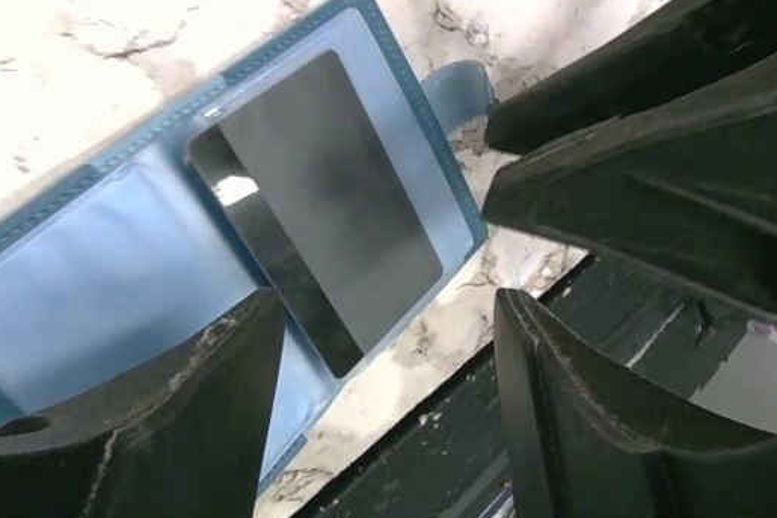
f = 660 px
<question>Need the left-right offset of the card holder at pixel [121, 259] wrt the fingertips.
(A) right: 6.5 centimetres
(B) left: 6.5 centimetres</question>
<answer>B</answer>
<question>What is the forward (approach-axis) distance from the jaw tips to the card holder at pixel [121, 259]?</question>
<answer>1.3 centimetres</answer>
